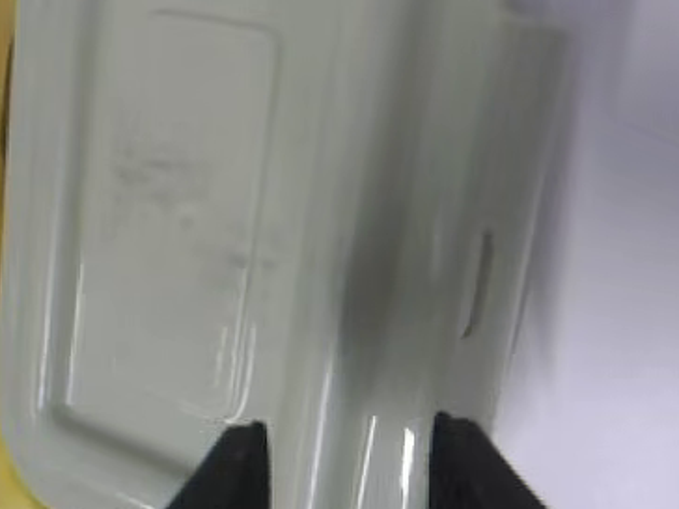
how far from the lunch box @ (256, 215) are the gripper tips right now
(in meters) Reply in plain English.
About 0.054m straight-line.
